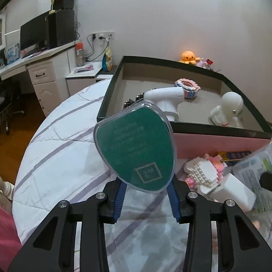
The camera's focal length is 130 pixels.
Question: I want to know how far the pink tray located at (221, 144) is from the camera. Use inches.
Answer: 5.4 in

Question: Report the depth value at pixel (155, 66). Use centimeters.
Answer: 28.1 cm

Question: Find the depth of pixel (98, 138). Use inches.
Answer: 3.0 in

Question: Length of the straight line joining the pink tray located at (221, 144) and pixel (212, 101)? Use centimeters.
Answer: 17.4 cm

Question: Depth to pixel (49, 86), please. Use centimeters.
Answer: 86.0 cm

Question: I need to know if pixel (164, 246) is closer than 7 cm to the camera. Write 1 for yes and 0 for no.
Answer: 0

